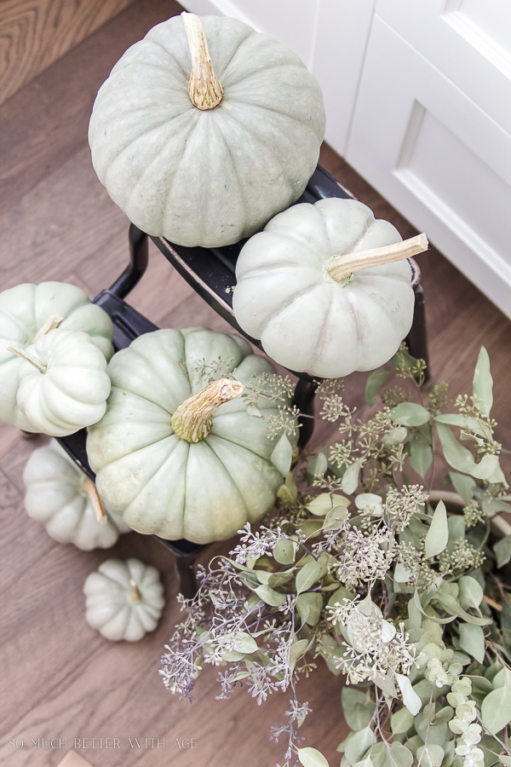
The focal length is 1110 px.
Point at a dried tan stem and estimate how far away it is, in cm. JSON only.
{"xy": [375, 257], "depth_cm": 113.2}
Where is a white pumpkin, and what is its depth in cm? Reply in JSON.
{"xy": [208, 140], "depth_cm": 119.1}
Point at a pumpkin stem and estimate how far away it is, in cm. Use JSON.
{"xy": [201, 66], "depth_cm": 116.1}
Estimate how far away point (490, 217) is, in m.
1.678
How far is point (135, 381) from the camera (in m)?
1.331
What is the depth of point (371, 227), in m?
1.217
